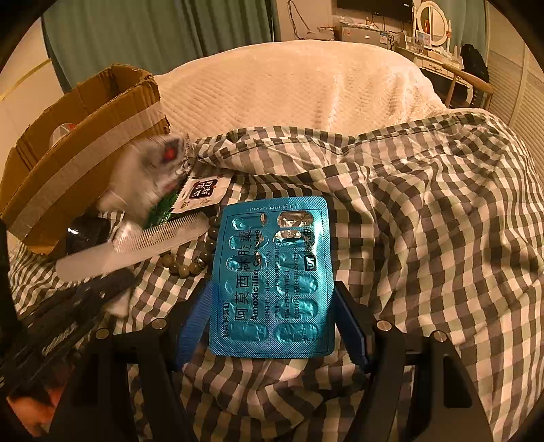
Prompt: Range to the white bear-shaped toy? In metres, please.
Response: Not in the image

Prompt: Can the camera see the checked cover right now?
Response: Yes

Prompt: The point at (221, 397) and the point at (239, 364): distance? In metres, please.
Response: 0.028 m

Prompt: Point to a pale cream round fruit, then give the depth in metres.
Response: Not found

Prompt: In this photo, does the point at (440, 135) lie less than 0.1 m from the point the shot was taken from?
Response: No

